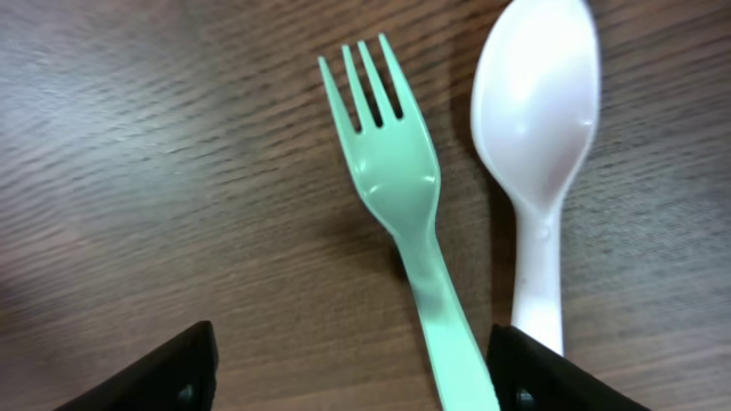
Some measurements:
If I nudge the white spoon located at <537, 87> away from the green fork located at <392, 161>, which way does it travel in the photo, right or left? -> Right
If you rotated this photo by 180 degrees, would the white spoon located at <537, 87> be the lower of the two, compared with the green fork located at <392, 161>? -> Yes
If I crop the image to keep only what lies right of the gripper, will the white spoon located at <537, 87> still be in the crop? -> Yes
